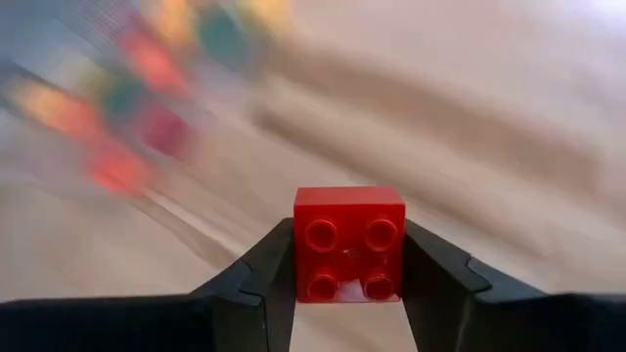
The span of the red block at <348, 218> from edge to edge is 3.0 centimeters.
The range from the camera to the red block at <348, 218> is 8.6 centimeters.
